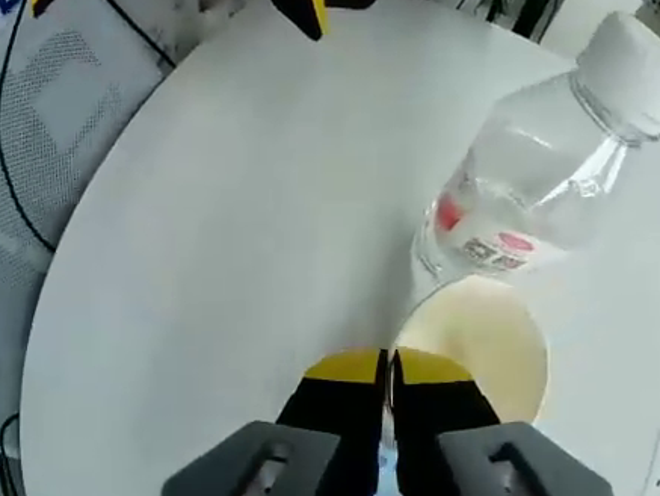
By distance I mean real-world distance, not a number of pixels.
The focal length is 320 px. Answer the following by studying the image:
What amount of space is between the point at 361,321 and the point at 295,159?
0.12 metres

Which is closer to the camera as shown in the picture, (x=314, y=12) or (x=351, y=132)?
(x=314, y=12)

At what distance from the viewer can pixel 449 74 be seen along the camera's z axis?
0.26 m

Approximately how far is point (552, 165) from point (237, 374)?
18.6 centimetres

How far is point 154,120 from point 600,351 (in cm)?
41.7

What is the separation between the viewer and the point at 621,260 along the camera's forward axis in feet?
0.64

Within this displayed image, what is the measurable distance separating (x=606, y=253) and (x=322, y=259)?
23.8cm

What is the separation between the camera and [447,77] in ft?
0.84

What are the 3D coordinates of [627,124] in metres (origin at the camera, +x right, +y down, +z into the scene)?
(0.069, -0.027, 0.046)

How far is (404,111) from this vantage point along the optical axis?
0.784 feet

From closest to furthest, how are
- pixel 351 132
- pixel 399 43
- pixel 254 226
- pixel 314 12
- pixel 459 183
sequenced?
pixel 459 183 → pixel 314 12 → pixel 254 226 → pixel 351 132 → pixel 399 43

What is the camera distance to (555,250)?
0.09 meters

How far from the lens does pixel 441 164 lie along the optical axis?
223 mm

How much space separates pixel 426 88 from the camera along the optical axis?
249 millimetres

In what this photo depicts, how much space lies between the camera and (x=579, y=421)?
0.16 meters

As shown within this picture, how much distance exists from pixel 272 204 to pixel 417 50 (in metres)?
0.22

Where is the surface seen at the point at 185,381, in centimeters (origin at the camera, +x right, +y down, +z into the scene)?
(-9.3, 8.5, 17.4)

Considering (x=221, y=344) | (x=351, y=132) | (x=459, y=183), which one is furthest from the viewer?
(x=351, y=132)

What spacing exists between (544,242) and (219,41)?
0.34 metres

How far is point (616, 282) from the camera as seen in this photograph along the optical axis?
0.620 ft

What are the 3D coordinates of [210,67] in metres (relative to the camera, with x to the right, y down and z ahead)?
(-0.123, -0.167, 0.257)

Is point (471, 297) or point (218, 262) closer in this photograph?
point (471, 297)

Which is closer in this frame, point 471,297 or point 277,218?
point 471,297
